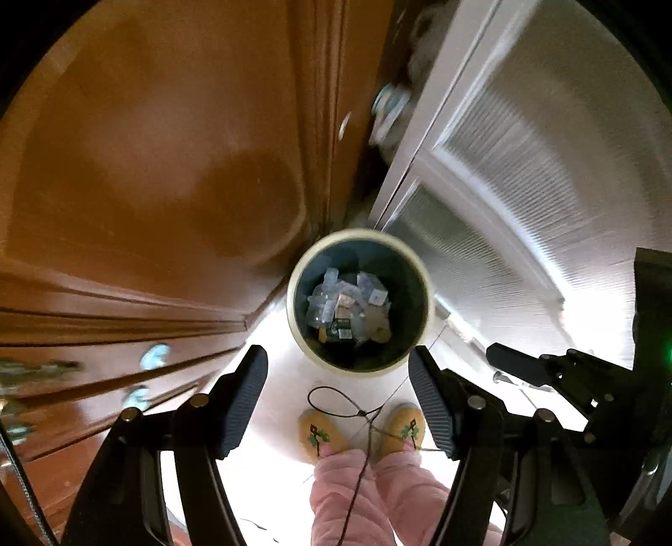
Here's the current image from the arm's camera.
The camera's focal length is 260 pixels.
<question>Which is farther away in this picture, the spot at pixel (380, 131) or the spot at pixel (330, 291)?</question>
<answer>The spot at pixel (330, 291).</answer>
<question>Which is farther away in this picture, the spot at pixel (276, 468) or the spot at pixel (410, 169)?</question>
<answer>The spot at pixel (276, 468).</answer>
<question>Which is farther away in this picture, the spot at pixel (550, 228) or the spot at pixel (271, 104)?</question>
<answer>The spot at pixel (550, 228).</answer>
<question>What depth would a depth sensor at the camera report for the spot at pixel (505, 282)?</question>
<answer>278 mm.</answer>
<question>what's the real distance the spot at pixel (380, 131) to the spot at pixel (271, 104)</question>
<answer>161 mm.</answer>
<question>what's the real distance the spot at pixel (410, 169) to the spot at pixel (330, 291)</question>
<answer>300 mm.</answer>
